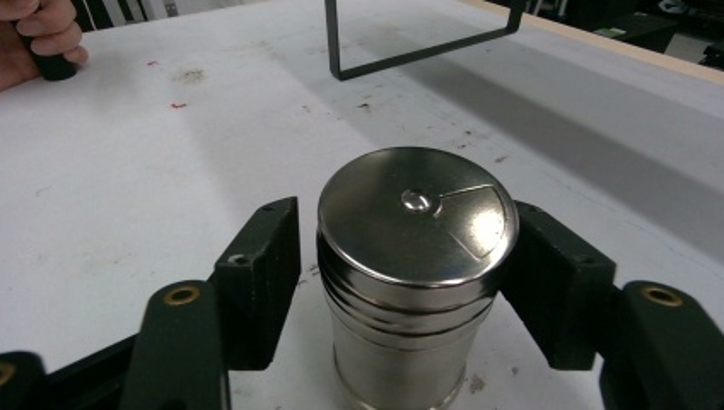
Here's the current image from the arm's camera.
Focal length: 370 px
1. Which of the foot bar at 410,52 and the shiny metal shaker at 419,257 is the camera farther from?
foot bar
2. depth check: pixel 188,117 vs pixel 612,313, which is farther
pixel 188,117
3. What's the camera's distance to pixel 617,58 in inches? Digits only.
12.6
4. how far away is pixel 393,93 from the camera in this shot
Report lengths in inches. Digits only.
11.0
